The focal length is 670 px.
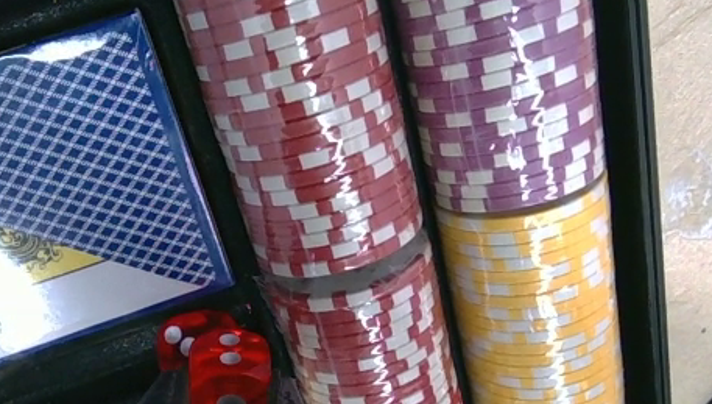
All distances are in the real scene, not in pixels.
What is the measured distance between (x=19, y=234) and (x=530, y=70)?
4.39 inches

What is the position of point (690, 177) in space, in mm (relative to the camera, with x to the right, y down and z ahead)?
(100, -7, 218)

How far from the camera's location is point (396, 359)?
0.493ft

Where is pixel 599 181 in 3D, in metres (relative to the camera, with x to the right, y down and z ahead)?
(0.052, -0.004, 0.156)

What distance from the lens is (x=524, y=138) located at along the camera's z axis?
145 mm

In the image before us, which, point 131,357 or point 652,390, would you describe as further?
point 652,390

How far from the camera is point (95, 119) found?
13.6 centimetres

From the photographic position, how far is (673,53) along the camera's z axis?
0.671 ft

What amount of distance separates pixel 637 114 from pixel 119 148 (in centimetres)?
11.6

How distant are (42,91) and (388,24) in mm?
74

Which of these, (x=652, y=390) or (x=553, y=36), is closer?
(x=553, y=36)

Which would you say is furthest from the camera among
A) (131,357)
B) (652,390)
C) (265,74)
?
(652,390)

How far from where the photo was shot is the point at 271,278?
0.486ft

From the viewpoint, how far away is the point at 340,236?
0.453 feet

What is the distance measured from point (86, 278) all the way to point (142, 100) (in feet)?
0.138

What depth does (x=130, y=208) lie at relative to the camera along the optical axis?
5.63 inches

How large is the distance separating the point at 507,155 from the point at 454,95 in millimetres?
17

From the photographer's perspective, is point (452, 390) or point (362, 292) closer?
point (362, 292)

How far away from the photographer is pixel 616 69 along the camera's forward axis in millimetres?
162

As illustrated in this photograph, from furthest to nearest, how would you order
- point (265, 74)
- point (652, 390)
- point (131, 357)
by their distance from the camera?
1. point (652, 390)
2. point (131, 357)
3. point (265, 74)

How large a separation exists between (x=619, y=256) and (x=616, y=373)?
0.029 metres

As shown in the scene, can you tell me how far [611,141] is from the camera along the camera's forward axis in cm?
16.8

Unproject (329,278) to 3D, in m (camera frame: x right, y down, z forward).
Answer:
(-0.006, 0.017, 0.144)
